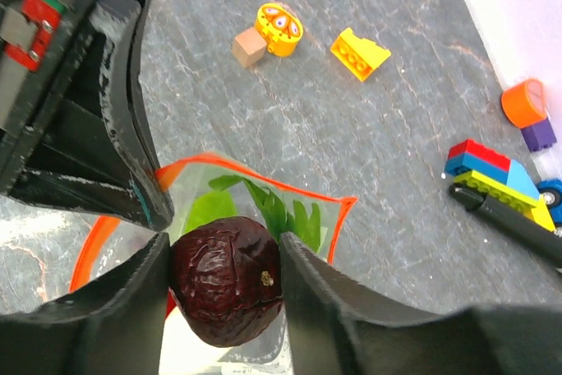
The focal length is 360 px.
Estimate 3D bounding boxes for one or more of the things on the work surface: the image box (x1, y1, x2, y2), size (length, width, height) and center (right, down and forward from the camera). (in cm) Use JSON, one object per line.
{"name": "wooden cube", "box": [232, 27, 267, 67], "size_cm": [3.5, 3.4, 3.0], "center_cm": [-4.1, -17.4, 45.3]}
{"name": "yellow toy block", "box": [454, 170, 546, 212], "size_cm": [10.4, 1.7, 3.3], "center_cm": [27.2, 0.9, 50.0]}
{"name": "yellow toy block", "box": [331, 28, 391, 81], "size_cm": [6.4, 3.4, 3.3], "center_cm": [10.1, -18.0, 49.8]}

